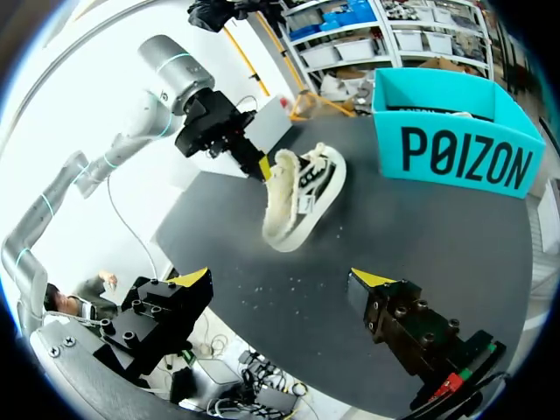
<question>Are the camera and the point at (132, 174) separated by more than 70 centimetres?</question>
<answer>Yes</answer>
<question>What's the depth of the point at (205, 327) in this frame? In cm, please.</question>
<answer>112.9 centimetres</answer>
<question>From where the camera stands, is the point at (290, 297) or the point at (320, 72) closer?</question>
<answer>The point at (290, 297)</answer>
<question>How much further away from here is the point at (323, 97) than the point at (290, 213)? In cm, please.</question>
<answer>196.8 centimetres</answer>
